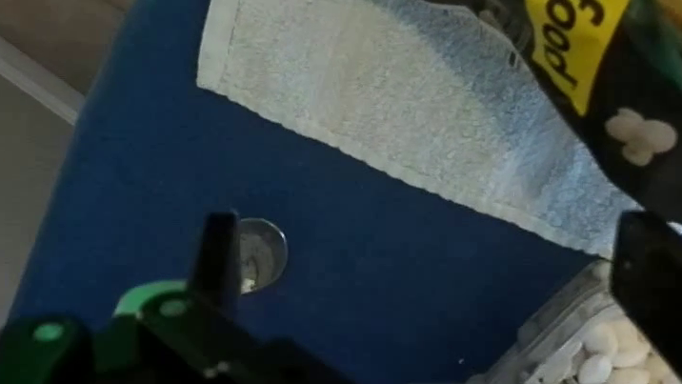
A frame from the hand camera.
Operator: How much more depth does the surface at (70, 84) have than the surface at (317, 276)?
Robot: 86.4 cm
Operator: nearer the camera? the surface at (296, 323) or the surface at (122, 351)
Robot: The surface at (122, 351)
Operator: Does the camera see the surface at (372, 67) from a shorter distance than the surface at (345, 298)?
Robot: Yes
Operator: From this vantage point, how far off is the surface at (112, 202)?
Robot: 34.2 cm
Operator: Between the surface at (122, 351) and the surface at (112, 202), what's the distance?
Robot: 24.3 cm
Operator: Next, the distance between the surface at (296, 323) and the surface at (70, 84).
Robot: 100.2 cm
